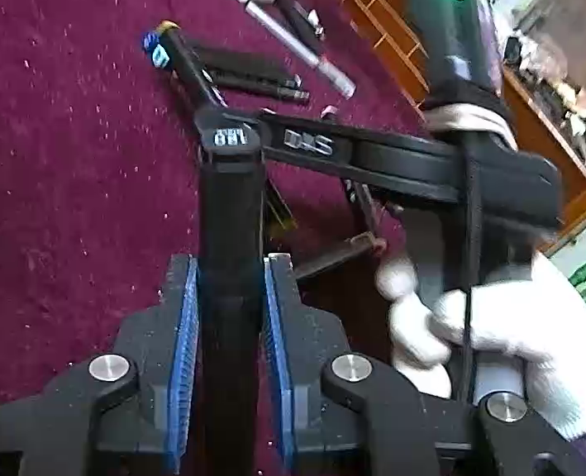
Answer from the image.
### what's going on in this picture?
a gripper with blue-edged jaws is over a purple surface with several pens or markers lying on it, with a white-gloved hand at the right.

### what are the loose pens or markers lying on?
a purple surface

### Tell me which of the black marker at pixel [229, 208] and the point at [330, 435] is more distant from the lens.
black marker at pixel [229, 208]

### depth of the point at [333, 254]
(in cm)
30.8

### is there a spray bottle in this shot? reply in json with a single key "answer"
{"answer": "no"}

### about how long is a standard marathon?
about 42.2 km

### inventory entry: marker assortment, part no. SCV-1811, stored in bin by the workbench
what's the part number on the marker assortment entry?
SCV-1811

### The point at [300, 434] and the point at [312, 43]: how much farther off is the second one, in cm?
43.7

